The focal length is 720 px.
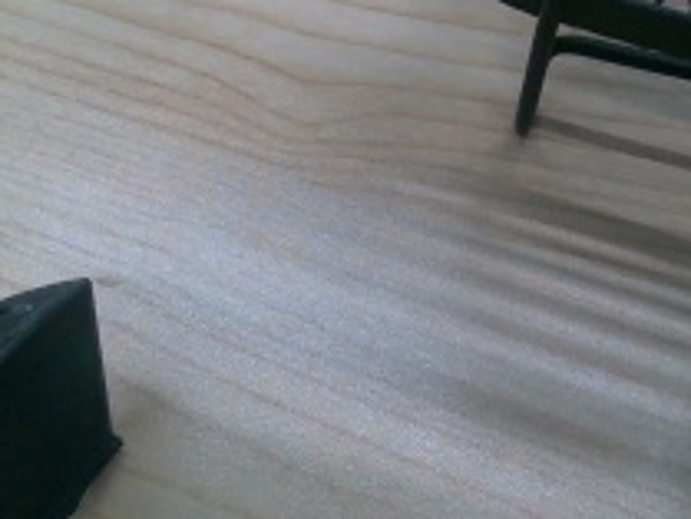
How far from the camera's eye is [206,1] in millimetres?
134

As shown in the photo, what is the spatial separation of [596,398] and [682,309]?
19 millimetres

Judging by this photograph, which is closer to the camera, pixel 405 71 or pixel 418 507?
pixel 418 507

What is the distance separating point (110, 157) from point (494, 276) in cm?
6.4

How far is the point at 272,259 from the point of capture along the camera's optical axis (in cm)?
10.8

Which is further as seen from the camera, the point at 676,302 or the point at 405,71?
the point at 405,71

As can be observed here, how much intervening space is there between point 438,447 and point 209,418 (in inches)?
1.22

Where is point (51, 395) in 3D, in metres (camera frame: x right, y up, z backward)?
(-0.029, -0.014, -0.073)

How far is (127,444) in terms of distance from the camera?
0.10 m

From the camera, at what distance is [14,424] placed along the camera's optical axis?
6.8cm

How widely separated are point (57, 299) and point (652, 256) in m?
0.08

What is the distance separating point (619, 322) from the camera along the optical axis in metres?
0.10

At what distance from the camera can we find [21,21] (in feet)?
0.44

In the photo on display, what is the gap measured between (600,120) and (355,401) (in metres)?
0.06

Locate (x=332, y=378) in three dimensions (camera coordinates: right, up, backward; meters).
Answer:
(-0.002, -0.016, -0.100)

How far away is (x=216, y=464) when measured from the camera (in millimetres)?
95

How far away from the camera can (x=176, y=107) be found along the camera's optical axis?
0.403 ft

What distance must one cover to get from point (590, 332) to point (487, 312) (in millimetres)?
15

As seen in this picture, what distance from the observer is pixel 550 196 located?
11.0 cm

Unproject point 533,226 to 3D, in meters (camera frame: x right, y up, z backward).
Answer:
(0.029, 0.005, -0.108)

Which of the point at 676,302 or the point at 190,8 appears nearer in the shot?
the point at 676,302
